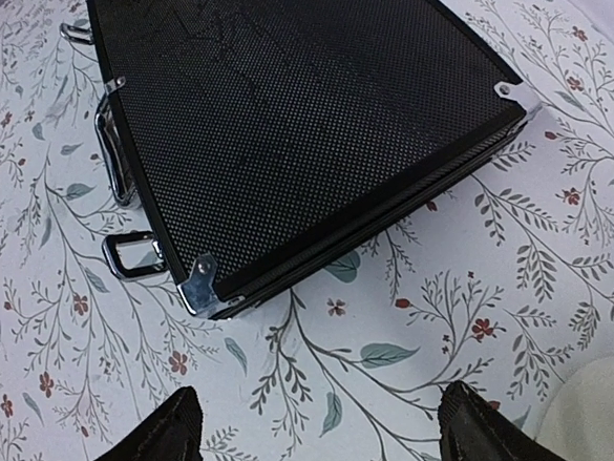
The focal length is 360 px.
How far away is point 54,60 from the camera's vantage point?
11.53 inches

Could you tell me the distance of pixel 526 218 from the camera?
199 millimetres

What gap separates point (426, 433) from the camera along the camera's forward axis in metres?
0.174

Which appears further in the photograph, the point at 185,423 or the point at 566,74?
the point at 566,74

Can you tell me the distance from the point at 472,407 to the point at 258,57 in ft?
0.600

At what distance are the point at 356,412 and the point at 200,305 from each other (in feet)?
0.354

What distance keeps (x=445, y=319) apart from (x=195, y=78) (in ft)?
0.637

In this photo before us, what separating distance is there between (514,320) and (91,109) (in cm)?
35.8

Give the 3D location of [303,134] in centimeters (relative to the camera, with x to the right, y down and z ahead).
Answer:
(-0.2, -4.4, 16.0)

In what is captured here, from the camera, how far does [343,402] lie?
0.606 feet

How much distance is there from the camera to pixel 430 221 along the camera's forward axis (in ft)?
0.675

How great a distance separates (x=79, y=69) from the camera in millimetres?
280

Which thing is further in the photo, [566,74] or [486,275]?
[566,74]

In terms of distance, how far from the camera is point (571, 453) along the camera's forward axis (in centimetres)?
13.9

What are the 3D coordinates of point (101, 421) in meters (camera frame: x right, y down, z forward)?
(-0.141, 0.131, 0.193)

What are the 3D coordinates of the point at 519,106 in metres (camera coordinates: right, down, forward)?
(0.107, -0.062, 0.152)

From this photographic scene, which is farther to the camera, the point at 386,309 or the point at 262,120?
the point at 386,309

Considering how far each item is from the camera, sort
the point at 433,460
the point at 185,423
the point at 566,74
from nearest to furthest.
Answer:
the point at 185,423, the point at 433,460, the point at 566,74

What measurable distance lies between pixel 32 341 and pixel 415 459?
0.926ft

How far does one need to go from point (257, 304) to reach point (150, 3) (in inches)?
8.61

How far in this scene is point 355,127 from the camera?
0.158 m

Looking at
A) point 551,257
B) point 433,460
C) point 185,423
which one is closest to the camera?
point 185,423

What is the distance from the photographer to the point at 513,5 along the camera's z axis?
24.6 centimetres
